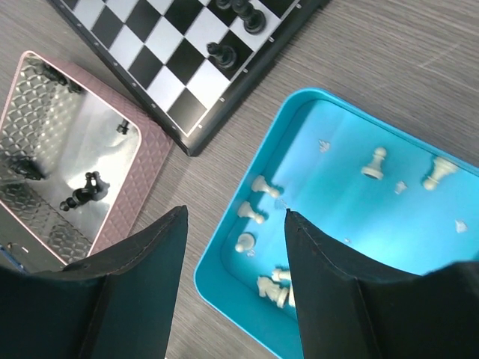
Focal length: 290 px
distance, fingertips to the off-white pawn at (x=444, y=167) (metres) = 0.160
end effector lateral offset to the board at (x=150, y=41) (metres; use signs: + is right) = -0.084
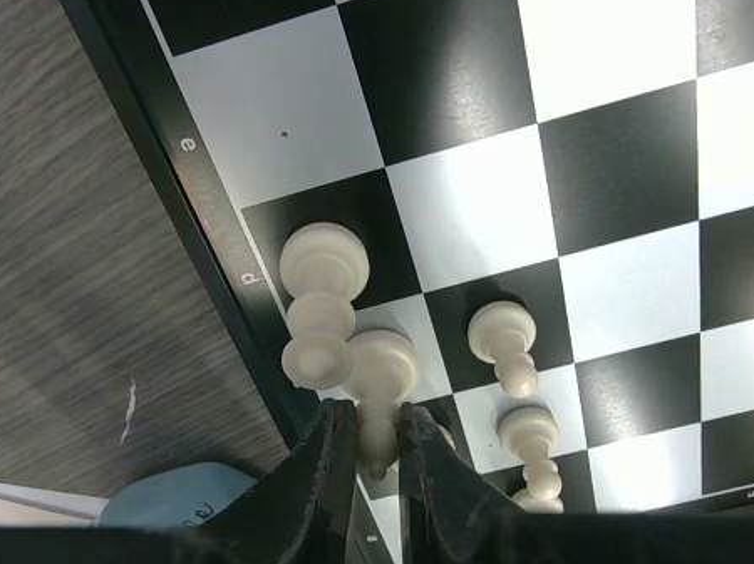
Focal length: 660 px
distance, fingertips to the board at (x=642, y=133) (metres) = 0.081
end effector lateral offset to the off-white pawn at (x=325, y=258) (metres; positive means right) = -0.010
